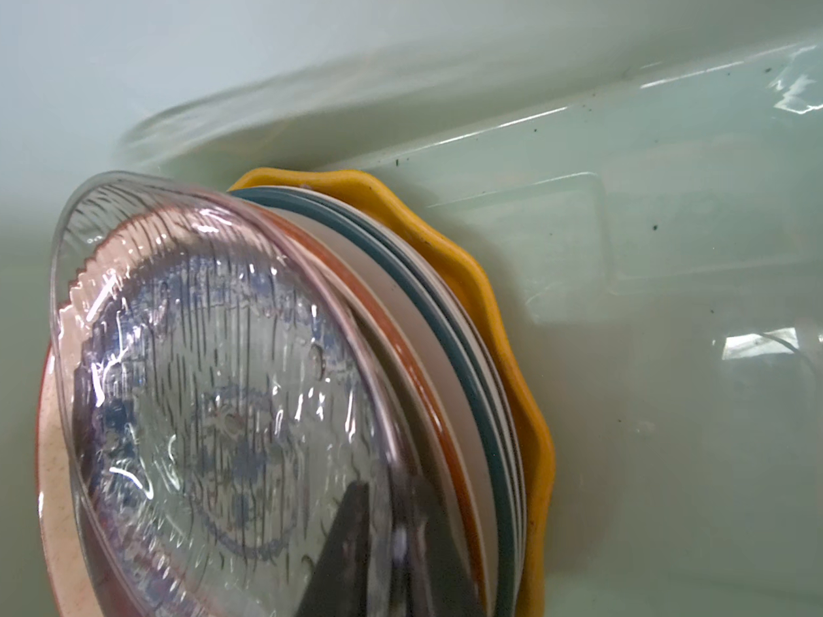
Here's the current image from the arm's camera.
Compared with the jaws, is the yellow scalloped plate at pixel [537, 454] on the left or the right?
Should be right.

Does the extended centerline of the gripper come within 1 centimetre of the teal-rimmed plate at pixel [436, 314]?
No.

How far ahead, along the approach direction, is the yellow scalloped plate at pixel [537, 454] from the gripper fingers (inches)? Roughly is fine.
I'd say 1 inch.

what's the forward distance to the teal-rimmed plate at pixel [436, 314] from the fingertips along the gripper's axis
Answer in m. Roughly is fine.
Around 0.03 metres forward.

